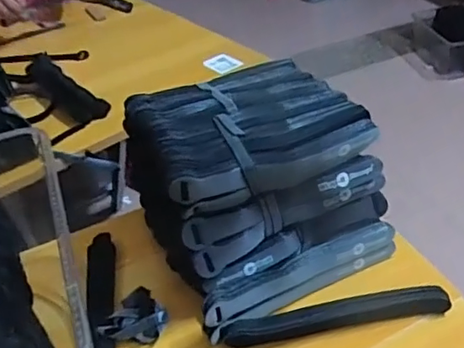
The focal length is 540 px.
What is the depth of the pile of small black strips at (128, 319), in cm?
49.6
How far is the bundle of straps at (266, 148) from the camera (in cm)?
55.0
